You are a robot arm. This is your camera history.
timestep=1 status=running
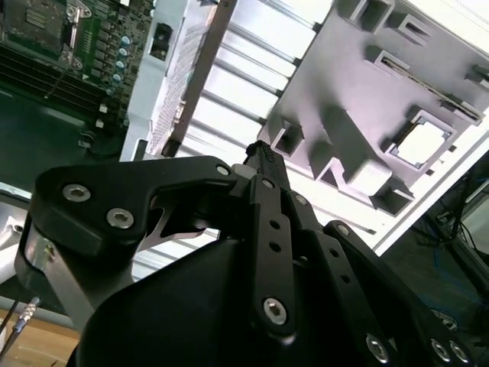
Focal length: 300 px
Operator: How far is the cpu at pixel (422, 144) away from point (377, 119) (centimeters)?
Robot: Approximately 6.1 centimeters
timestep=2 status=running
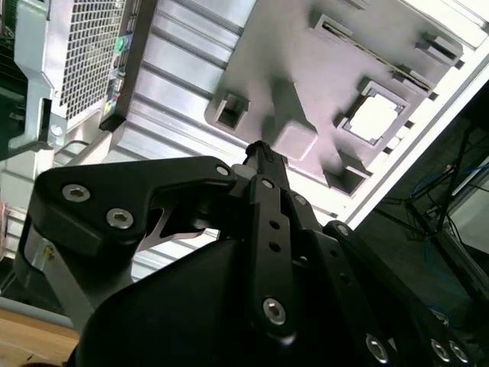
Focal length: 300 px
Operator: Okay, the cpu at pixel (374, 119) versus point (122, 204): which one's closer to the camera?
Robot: Point (122, 204)
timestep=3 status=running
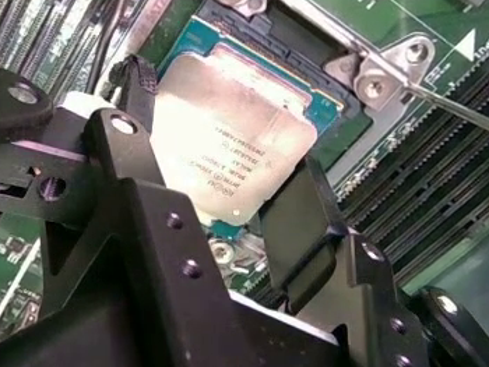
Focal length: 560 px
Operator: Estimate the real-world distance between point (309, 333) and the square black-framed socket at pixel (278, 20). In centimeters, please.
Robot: Approximately 8.4 centimeters
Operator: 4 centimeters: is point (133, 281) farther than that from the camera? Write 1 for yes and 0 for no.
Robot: 1
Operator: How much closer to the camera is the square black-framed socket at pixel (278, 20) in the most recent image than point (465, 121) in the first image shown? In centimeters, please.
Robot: 21.3 centimeters
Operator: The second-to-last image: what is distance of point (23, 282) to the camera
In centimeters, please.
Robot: Approximately 8.5 centimeters
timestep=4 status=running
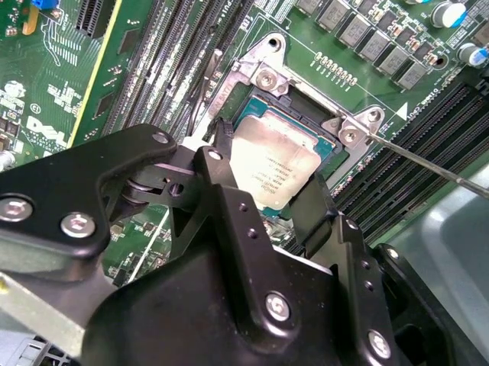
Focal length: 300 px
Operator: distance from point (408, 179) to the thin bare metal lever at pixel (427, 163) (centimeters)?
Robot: Approximately 6.1 centimeters
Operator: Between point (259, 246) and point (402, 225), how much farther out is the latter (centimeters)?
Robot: Approximately 9.3 centimeters
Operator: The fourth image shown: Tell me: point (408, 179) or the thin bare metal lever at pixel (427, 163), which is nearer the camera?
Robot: The thin bare metal lever at pixel (427, 163)
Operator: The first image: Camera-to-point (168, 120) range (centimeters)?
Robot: Approximately 28.4 centimeters
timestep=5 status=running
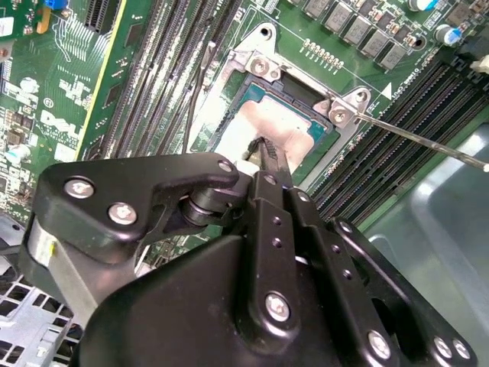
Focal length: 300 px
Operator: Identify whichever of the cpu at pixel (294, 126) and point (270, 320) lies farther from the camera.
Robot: The cpu at pixel (294, 126)
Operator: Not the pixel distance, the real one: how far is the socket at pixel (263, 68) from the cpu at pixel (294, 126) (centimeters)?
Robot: Approximately 3.3 centimeters
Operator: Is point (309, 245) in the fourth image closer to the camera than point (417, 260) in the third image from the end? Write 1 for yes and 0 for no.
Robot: 1
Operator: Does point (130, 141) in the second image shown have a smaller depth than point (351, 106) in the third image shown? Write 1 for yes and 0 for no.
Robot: 0
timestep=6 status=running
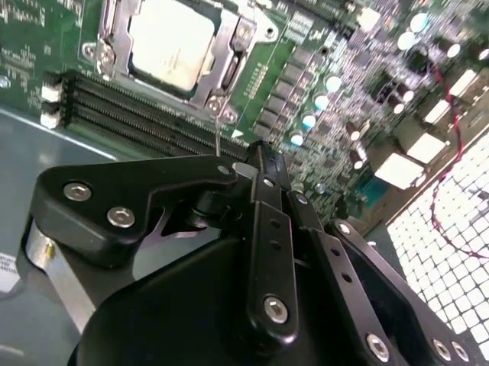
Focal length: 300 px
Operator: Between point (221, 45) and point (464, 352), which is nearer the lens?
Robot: Point (464, 352)
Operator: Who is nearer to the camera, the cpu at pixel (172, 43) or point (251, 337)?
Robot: Point (251, 337)
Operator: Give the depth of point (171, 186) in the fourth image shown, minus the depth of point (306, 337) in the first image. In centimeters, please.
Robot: 4.0 centimeters
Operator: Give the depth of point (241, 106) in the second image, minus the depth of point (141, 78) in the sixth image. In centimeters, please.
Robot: 15.9 centimeters
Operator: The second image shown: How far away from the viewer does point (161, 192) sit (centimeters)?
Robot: Approximately 9.3 centimeters
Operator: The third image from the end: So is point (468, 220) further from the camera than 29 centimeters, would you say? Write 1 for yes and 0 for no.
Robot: 0
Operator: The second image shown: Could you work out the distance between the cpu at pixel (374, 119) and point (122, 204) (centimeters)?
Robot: Approximately 33.2 centimeters
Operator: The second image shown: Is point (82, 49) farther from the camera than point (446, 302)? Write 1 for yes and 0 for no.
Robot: 0
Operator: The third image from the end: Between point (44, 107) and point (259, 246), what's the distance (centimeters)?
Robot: Approximately 13.7 centimeters
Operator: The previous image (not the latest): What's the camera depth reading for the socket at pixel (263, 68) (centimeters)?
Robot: Approximately 14.2 centimeters
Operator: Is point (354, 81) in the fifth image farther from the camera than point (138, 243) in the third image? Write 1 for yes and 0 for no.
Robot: 1
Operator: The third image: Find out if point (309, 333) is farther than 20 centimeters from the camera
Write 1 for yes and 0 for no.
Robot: 0
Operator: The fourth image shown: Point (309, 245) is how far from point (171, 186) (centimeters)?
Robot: Approximately 6.3 centimeters
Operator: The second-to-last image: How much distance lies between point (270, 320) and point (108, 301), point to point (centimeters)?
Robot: Approximately 3.3 centimeters
